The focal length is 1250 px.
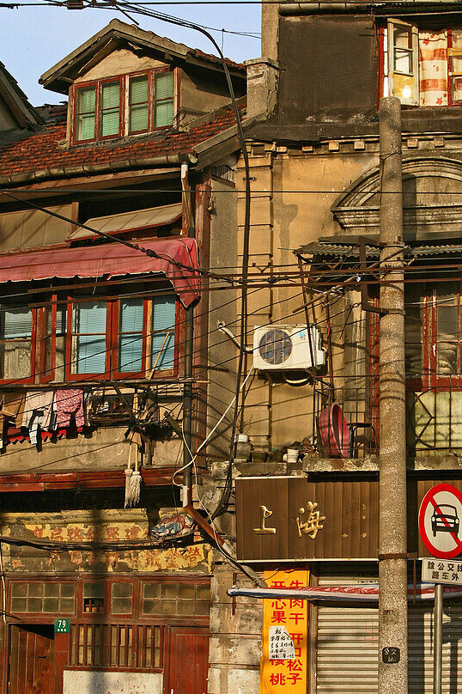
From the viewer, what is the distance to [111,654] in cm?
1954

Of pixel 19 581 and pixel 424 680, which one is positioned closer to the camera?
pixel 424 680

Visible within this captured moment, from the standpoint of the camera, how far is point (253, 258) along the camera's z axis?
19064 mm

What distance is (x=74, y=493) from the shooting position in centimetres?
1995

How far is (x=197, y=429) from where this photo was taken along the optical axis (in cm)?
1885

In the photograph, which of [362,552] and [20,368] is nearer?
[362,552]

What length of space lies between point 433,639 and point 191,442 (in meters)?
4.58

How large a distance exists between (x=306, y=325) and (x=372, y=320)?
1.01 meters

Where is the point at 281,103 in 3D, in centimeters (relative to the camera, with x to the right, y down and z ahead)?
(78, -379, 1962)

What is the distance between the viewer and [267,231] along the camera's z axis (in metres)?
19.1

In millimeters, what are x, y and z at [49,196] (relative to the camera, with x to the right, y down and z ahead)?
(-3029, -2512, 20841)

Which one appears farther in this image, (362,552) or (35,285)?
(35,285)

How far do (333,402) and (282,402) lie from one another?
4.20 ft

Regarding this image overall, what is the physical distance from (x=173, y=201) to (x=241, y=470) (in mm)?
4707

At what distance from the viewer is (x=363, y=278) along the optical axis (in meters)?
17.3

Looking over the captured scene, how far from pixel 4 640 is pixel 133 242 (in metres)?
6.93

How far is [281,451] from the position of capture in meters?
18.5

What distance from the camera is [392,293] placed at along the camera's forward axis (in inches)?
619

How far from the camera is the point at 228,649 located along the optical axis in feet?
59.0

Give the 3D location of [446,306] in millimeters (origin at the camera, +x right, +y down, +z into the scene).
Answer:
(3151, -593, 18294)

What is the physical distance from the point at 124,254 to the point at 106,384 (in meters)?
2.01
